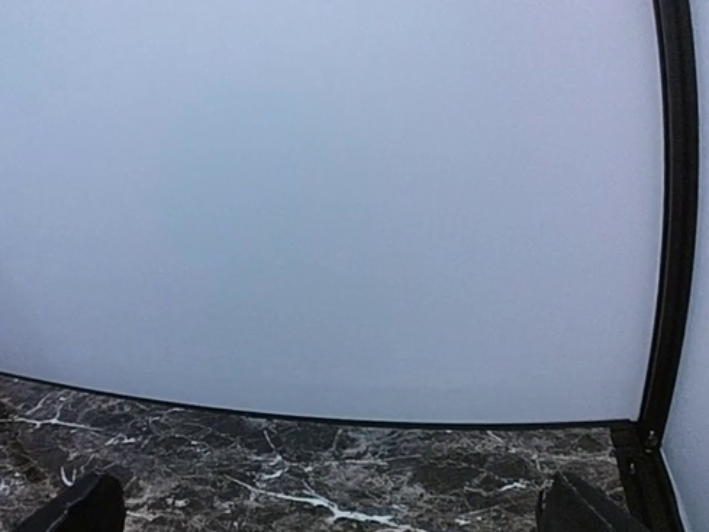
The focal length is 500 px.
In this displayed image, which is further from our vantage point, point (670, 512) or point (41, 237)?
point (41, 237)

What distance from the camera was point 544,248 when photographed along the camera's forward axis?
19.44 inches

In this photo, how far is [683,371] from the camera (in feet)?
1.48

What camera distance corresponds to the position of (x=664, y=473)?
456 mm

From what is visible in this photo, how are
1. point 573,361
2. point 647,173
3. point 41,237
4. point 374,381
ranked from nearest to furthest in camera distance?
point 647,173, point 573,361, point 374,381, point 41,237

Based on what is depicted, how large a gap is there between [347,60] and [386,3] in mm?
72

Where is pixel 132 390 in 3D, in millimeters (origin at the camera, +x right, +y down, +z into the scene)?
(-352, 201, 722)

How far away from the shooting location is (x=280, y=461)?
1.734ft

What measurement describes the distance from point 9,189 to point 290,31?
1.759ft

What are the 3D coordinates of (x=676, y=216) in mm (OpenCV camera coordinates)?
(323, -47, 425)

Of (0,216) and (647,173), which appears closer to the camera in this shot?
(647,173)

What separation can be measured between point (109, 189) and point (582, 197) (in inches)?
22.75

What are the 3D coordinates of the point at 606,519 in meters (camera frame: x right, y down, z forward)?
(0.045, 0.045, 0.073)

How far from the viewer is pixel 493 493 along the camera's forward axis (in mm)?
442

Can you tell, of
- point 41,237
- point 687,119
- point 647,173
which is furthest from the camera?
point 41,237

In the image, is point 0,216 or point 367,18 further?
point 0,216

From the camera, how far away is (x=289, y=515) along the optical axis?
1.464ft

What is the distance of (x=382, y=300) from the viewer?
55.8cm

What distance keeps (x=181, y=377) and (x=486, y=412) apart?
425 mm

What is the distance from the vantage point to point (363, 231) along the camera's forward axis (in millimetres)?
536

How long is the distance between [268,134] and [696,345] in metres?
0.51

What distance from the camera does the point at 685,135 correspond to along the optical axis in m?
0.40

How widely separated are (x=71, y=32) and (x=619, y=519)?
0.73 meters
